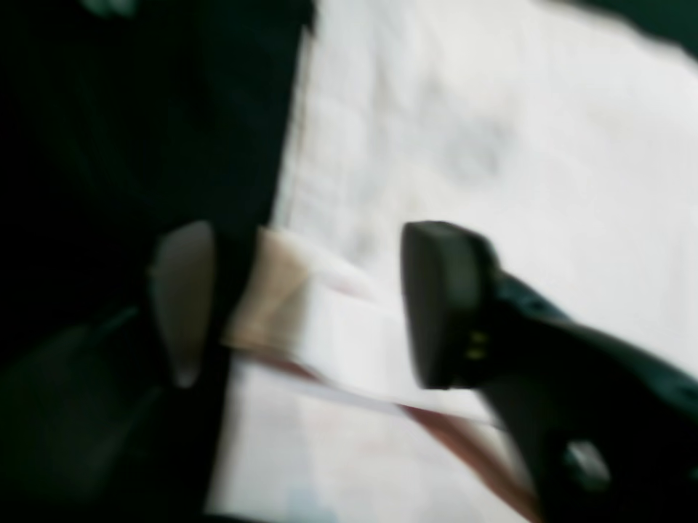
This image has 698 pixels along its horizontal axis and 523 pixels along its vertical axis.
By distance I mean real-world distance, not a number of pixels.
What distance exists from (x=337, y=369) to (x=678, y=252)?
21.8 centimetres

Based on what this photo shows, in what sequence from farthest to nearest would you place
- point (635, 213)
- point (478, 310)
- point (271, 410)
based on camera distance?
point (635, 213)
point (271, 410)
point (478, 310)

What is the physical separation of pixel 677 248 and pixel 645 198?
1.35 inches

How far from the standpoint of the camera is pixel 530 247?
228 mm

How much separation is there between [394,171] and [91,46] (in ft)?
0.575

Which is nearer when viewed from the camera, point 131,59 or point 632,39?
point 131,59

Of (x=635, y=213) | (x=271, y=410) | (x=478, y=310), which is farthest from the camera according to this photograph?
(x=635, y=213)

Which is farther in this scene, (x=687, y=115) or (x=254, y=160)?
(x=687, y=115)

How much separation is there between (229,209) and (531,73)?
208 mm

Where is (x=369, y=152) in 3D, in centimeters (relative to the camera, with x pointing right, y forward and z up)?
(1.1, 22.1, 6.0)

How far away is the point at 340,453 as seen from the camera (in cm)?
18.1

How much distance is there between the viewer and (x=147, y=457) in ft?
0.529

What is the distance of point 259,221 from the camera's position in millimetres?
197

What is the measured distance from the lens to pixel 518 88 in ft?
0.836

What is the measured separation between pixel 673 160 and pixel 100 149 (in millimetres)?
338

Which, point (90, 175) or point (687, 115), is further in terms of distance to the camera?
point (687, 115)

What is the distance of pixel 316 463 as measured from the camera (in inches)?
6.99

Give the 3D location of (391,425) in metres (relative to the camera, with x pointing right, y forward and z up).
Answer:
(0.020, 0.188, -0.078)

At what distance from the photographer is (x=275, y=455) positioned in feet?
0.572

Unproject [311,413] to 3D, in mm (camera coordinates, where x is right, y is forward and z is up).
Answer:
(-18, 182, -71)

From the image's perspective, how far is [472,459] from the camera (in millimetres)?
193

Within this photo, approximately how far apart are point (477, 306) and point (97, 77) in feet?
0.718

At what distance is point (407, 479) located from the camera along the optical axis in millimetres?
185
